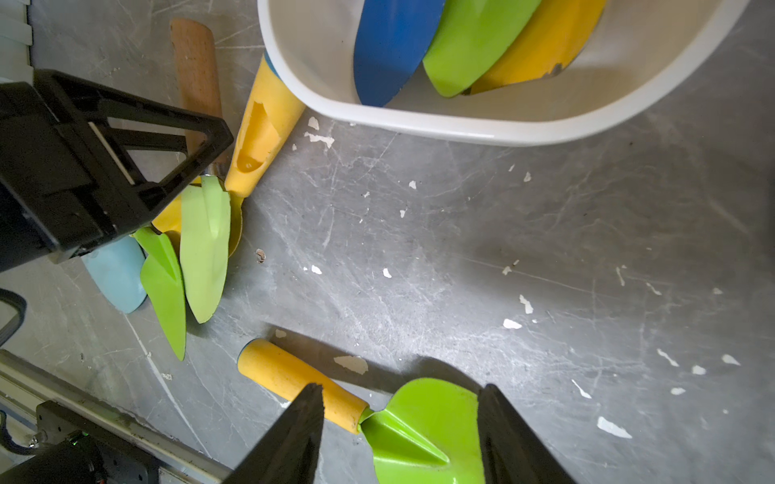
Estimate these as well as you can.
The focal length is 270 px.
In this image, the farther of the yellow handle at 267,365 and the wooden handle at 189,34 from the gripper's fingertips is the wooden handle.
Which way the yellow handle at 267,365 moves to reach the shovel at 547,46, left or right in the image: right.
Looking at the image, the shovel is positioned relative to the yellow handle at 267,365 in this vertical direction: up.
